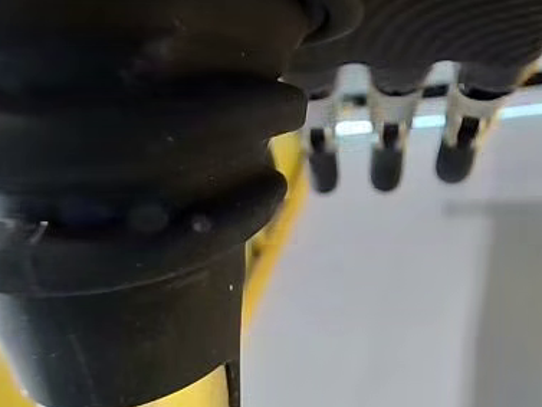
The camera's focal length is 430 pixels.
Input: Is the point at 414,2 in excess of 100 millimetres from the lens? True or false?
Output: False.
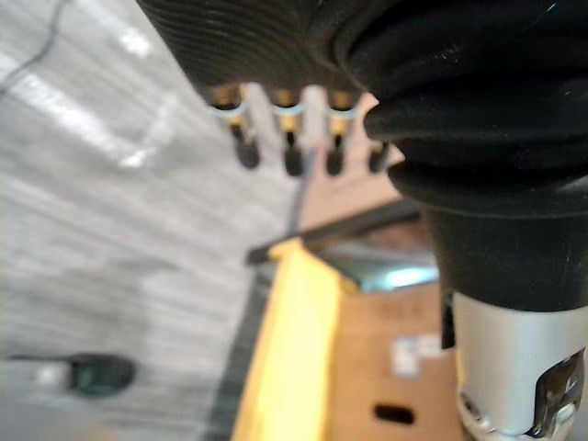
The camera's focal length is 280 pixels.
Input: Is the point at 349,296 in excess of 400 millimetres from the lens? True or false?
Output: True.
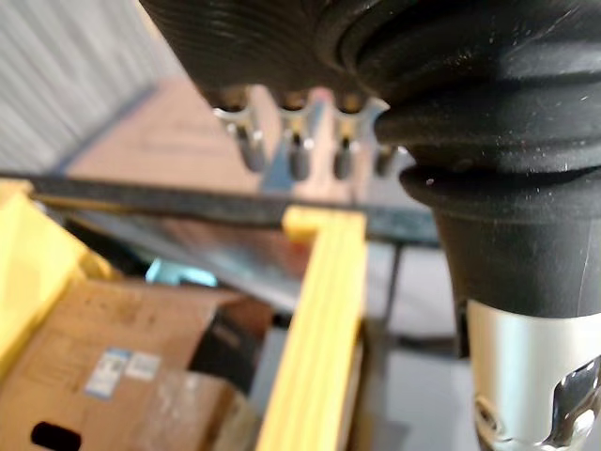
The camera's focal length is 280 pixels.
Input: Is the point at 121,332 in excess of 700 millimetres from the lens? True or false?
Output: False.
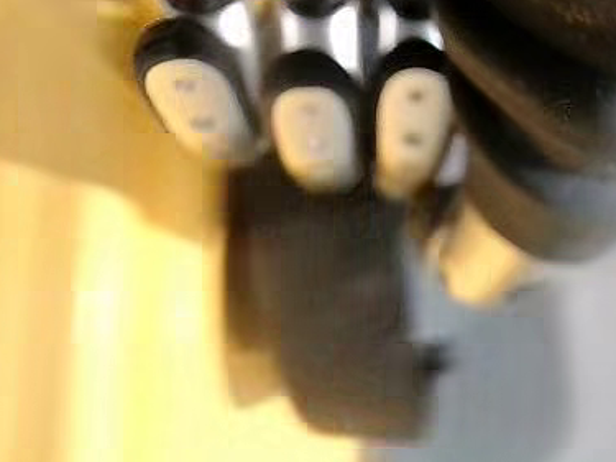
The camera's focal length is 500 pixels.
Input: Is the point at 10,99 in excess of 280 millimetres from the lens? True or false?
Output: False.
